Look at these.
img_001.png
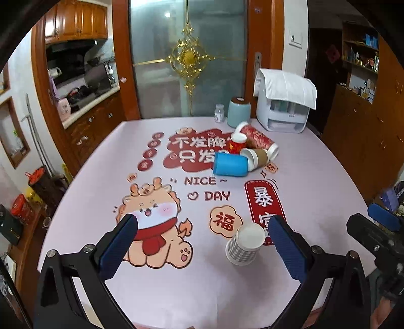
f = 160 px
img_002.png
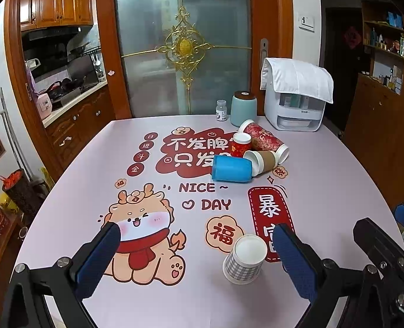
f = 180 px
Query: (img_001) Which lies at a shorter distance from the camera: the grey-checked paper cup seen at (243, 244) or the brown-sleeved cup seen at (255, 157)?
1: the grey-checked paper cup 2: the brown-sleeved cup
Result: 1
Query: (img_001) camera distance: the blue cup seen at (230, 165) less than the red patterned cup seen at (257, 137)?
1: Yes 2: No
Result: 1
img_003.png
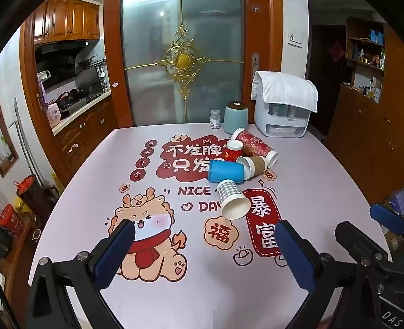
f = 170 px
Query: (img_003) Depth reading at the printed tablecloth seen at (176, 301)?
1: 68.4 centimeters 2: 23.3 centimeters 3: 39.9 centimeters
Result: 2
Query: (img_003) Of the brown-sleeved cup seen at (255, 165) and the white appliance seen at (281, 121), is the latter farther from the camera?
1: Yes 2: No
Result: 1
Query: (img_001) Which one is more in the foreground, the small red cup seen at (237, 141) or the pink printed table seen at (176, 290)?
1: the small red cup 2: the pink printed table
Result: 2
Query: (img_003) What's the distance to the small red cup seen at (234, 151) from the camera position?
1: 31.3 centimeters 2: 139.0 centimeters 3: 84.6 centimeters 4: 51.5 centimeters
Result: 4
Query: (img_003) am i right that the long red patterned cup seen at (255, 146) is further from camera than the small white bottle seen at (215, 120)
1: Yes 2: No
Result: 2
